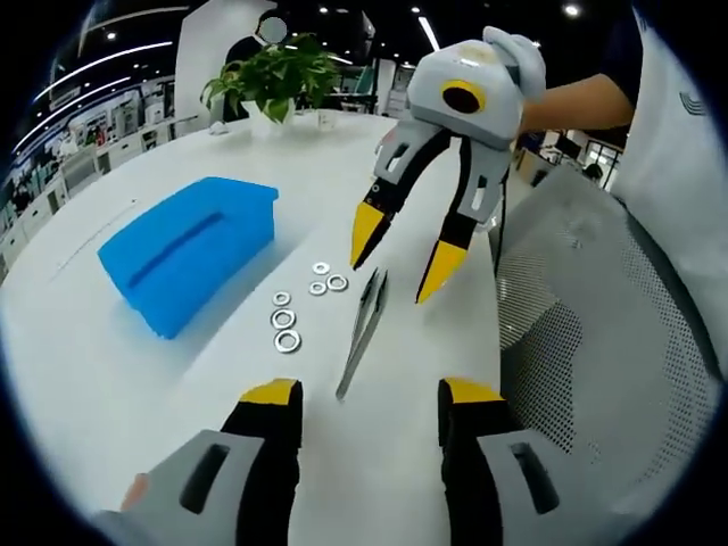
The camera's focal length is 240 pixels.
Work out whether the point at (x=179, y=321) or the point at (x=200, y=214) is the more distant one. The point at (x=200, y=214), it's more distant.
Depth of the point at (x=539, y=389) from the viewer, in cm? 14.3 centimeters, roughly.
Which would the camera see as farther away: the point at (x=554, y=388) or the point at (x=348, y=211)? The point at (x=348, y=211) is deeper.
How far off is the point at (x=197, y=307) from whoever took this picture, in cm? Looks like 15.5 centimeters.
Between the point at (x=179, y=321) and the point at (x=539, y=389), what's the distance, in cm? ~28.9 centimeters
